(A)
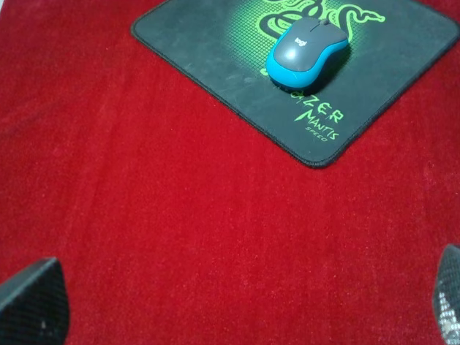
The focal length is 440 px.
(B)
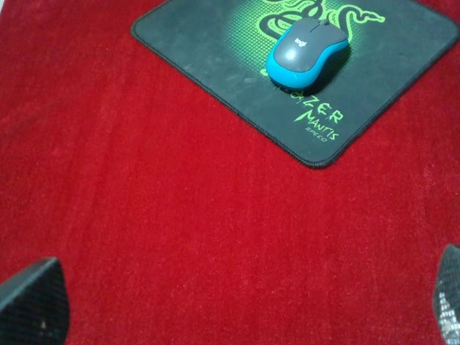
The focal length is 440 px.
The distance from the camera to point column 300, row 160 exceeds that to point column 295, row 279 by 5.2cm.
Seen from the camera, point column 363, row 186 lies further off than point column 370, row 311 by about 5.3cm.
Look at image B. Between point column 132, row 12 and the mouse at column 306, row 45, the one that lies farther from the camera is point column 132, row 12.
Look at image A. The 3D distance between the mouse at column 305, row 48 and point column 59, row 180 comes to 25.7cm.
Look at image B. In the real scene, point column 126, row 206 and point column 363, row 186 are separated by 20.7cm, point to point.
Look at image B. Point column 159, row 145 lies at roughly 42.0cm from the camera.
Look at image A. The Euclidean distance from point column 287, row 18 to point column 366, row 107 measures 14.3cm.
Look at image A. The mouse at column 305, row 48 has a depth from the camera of 42.0cm.
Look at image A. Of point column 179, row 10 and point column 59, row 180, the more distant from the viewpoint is point column 179, row 10.
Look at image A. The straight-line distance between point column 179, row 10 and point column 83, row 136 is 19.0cm.
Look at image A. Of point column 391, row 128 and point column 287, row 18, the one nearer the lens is point column 391, row 128.
